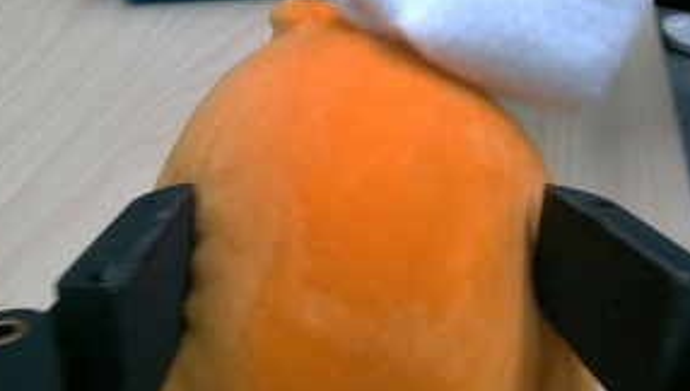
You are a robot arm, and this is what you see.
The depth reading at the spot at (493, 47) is 108 mm.
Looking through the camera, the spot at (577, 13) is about 106 mm away.
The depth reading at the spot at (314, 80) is 91 mm.
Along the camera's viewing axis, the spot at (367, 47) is 101 mm out.
